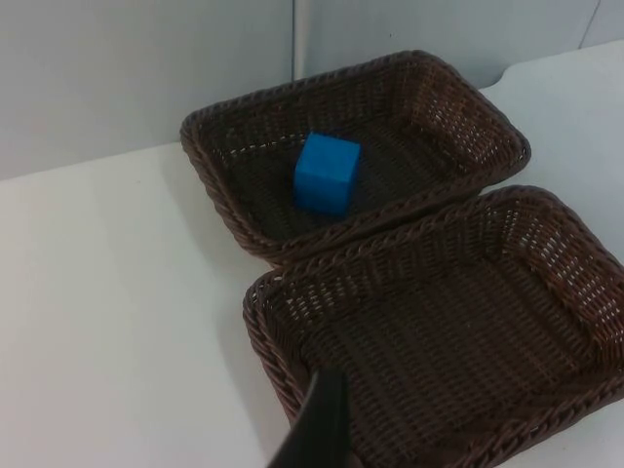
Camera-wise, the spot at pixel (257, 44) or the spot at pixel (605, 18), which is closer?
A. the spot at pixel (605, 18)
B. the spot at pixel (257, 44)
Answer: B. the spot at pixel (257, 44)
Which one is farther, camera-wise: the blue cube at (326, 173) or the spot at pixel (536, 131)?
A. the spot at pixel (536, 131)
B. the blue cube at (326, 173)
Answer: A. the spot at pixel (536, 131)
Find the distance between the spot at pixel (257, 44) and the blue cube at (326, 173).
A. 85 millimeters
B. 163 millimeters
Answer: B. 163 millimeters
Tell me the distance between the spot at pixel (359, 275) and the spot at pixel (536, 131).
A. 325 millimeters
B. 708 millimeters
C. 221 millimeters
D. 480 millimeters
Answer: A. 325 millimeters
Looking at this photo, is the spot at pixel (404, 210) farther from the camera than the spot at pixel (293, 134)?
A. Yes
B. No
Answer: B. No
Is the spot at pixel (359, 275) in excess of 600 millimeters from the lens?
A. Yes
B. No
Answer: B. No
